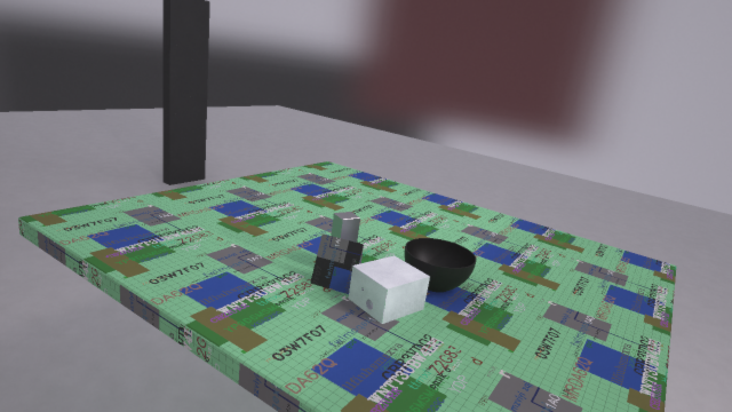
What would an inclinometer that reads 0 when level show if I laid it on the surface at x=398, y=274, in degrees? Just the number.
0
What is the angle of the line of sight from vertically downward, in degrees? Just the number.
72
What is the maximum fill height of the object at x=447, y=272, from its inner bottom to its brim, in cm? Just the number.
5
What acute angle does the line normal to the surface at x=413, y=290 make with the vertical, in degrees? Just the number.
90
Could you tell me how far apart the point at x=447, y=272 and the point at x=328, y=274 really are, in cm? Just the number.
15
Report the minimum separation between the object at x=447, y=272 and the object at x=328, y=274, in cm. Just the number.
6
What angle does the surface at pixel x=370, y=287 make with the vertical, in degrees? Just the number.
0
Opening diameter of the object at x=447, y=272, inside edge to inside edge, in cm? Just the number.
9
